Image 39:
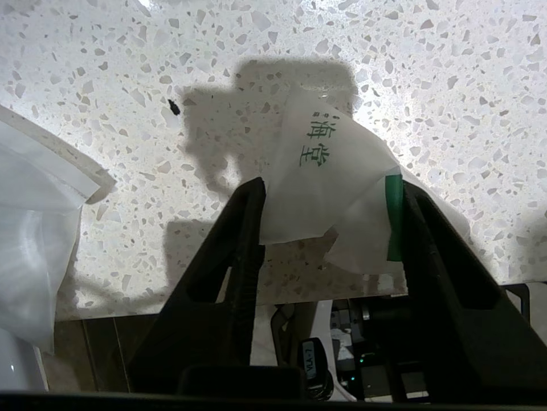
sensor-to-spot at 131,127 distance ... 15.2 cm
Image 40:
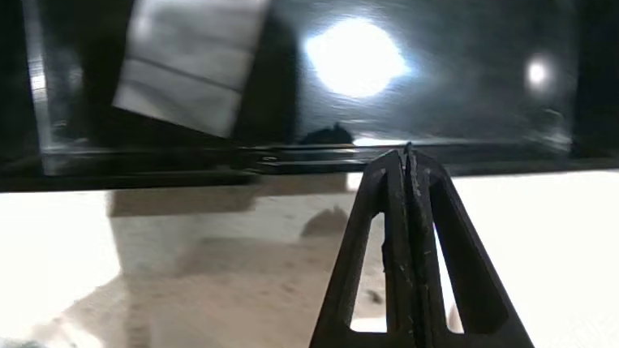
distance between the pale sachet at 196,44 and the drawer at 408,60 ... 7.6 cm
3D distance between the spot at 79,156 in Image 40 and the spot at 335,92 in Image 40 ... 9.4 cm
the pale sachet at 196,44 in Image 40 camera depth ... 19.0 cm
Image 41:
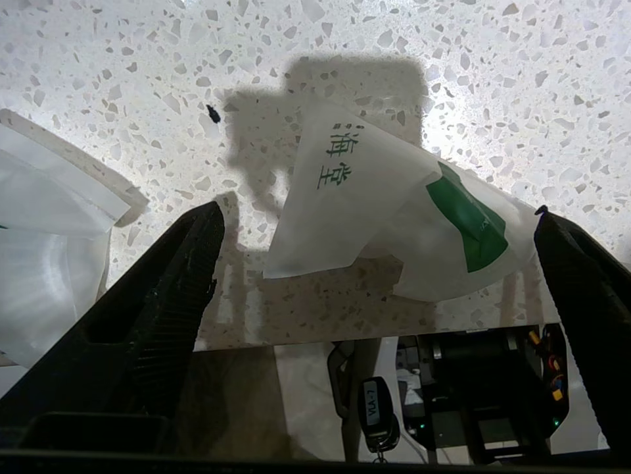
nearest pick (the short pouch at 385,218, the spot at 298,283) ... the short pouch at 385,218
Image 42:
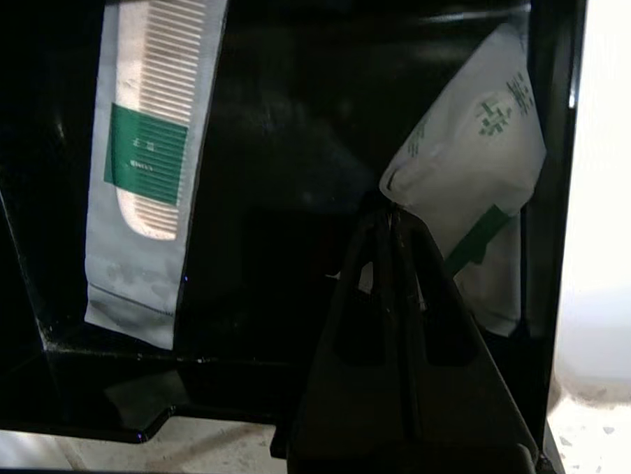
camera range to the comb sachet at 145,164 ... 16.3 cm
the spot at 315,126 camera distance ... 15.0 cm
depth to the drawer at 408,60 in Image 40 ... 19.7 cm
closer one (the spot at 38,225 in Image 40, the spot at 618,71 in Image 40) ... the spot at 618,71 in Image 40
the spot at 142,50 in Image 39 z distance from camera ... 14.5 cm
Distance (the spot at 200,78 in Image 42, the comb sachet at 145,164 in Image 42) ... 3.6 cm
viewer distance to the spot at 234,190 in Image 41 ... 15.3 cm
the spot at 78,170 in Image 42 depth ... 17.6 cm
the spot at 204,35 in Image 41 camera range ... 14.2 cm
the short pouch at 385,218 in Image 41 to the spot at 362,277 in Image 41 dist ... 5.1 cm
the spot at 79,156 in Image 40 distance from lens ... 19.5 cm
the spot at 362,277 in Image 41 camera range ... 15.5 cm
